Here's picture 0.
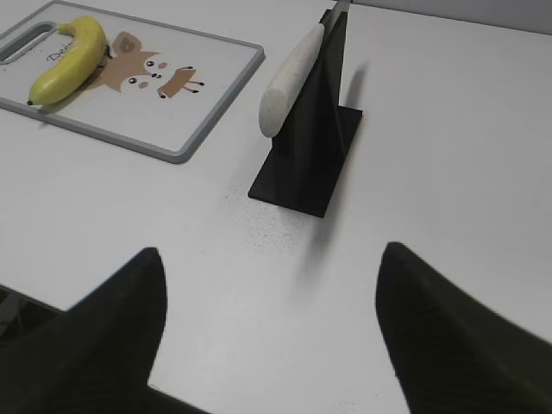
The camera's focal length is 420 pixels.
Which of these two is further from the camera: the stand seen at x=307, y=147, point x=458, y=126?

point x=458, y=126

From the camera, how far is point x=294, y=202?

approx. 404 mm

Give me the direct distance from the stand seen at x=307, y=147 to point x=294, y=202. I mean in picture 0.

approx. 56 mm

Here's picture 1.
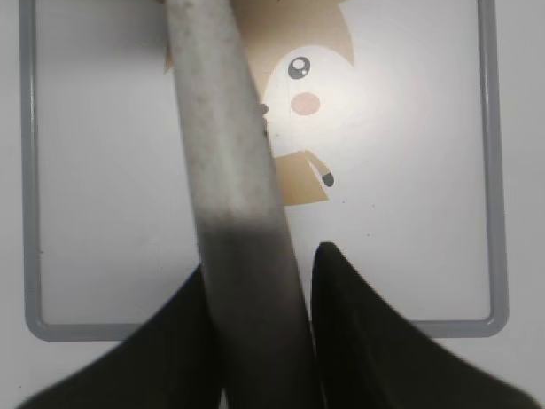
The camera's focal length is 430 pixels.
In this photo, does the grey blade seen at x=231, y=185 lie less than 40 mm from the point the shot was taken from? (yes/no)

no

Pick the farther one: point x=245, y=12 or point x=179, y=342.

point x=245, y=12

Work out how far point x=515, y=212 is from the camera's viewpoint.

approx. 199 mm

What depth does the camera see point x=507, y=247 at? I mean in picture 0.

approx. 373 mm

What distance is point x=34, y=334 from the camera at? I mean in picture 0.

approx. 79 mm

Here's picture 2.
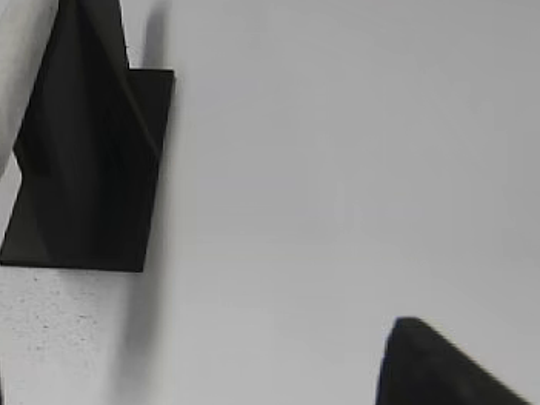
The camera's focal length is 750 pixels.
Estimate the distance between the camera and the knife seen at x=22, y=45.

approx. 281 mm

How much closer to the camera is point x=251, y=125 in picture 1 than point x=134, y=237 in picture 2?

311 mm

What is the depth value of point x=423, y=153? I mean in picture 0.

approx. 445 mm

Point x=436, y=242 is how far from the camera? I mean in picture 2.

approx. 410 mm

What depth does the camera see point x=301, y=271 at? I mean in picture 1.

approx. 205 mm

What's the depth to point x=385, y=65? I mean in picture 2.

approx. 499 mm

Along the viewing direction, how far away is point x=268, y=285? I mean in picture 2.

approx. 389 mm

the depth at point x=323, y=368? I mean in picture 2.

approx. 361 mm

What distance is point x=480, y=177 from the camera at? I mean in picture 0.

approx. 422 mm

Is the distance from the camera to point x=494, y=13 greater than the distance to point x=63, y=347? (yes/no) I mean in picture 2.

yes

